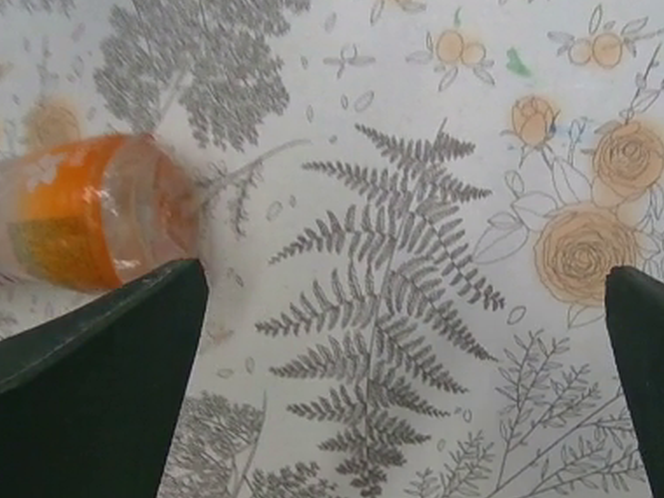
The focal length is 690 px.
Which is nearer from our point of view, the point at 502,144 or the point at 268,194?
the point at 502,144

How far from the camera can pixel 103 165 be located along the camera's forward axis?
24.7 centimetres

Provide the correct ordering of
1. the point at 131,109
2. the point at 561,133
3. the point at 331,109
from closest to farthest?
the point at 561,133, the point at 331,109, the point at 131,109

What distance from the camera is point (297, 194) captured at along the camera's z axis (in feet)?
0.952

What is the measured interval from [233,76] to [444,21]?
0.092 metres

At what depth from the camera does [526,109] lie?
0.851 feet

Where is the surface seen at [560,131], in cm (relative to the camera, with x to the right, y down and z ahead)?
(8.9, -4.5, 25.7)

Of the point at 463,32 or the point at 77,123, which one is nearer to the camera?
the point at 463,32

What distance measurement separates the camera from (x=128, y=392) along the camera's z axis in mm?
119

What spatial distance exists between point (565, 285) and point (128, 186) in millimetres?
168

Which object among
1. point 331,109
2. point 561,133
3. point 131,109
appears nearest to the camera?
point 561,133

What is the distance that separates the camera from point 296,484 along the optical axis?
30.5cm

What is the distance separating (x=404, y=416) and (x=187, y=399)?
9.7 centimetres

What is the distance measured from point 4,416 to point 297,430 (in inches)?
8.85

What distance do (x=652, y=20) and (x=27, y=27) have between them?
0.886ft

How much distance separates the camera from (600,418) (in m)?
0.265

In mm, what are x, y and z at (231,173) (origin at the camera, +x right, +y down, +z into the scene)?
(-42, -32, 298)

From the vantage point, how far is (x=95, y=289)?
0.260 meters

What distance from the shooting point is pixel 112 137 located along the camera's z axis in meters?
0.259

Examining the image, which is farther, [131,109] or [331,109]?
[131,109]

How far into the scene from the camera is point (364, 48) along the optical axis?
275 mm

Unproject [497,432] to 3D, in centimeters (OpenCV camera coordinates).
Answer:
(6.7, 7.4, 27.7)

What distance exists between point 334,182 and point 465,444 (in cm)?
12.0
